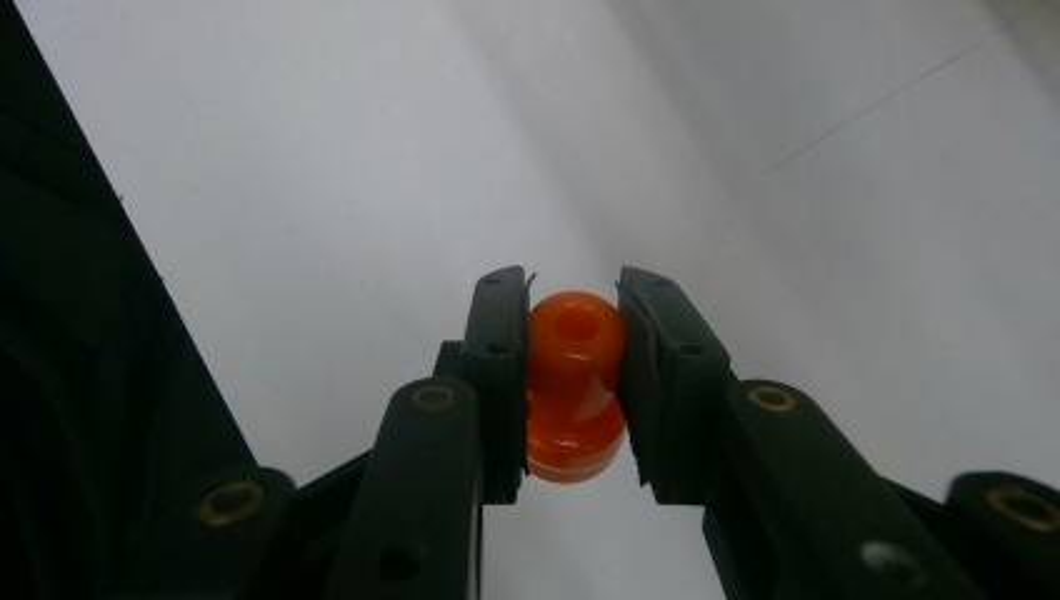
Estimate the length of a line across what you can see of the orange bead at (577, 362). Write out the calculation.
Actual size ≈ 3.8 cm
Edge pixels: (577, 291), (577, 481)
Apparent size = 481 - 291 = 190 px
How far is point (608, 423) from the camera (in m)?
0.103
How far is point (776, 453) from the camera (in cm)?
6.1
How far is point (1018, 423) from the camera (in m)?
0.179
